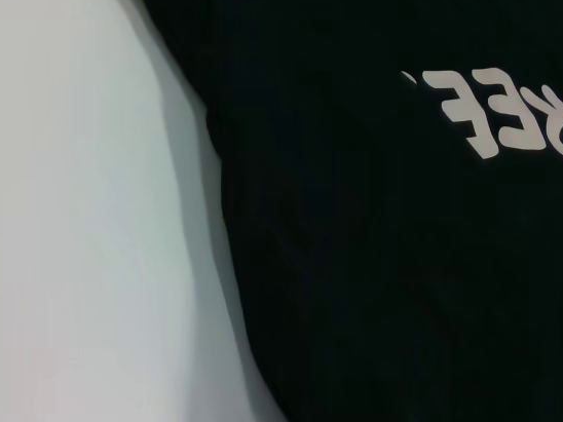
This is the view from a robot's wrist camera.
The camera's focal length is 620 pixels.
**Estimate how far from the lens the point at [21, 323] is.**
18.0 centimetres

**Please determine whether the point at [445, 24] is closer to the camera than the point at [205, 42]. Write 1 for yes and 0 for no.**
0

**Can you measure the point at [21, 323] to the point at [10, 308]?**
0.5 centimetres

